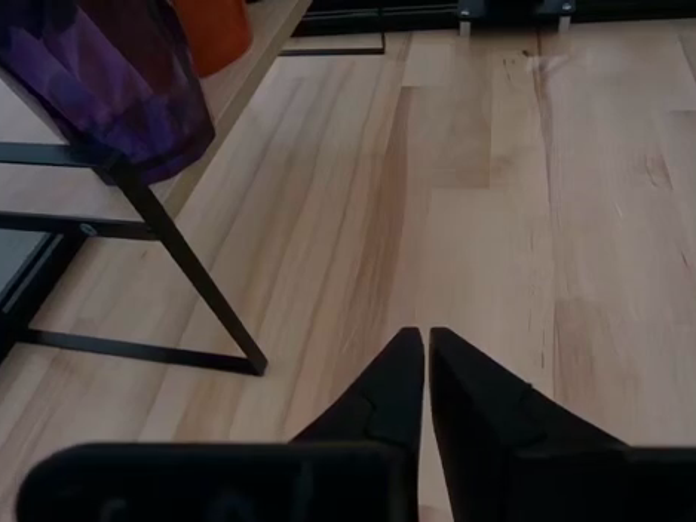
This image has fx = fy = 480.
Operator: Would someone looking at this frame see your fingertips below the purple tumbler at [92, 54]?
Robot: yes
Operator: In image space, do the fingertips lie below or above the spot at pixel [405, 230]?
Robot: below
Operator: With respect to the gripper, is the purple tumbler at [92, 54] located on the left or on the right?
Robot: left
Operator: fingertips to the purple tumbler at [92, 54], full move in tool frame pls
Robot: 4.7 inches to the left / 2.8 inches up / 3.8 inches forward
